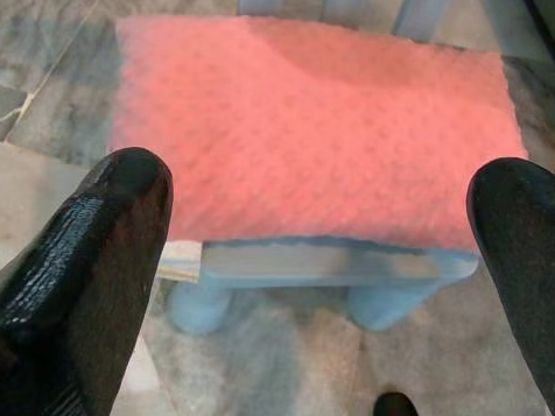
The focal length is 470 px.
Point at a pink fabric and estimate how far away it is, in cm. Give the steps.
Pixel: (290, 127)
Opposite edges: (114, 125), (519, 139)
Span in the image = √((519 − 114)² + (139 − 125)²) = 405 px
Real span ≈ 38.2 cm
Distance from the camera = focal length × real span ÷ span in the image = 470 × 38.2 ÷ 405 = 44.3 cm
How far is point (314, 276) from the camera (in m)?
0.44
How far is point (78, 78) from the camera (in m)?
0.80
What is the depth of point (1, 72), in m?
0.78
